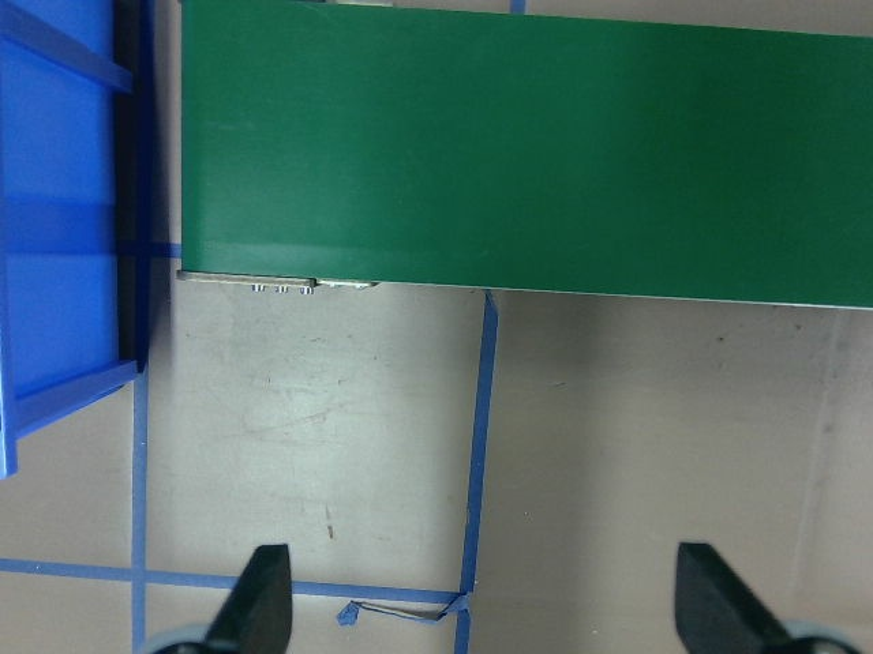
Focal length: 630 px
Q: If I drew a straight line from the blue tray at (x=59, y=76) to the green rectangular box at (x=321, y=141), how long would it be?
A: 146mm
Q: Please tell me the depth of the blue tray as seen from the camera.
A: 344mm
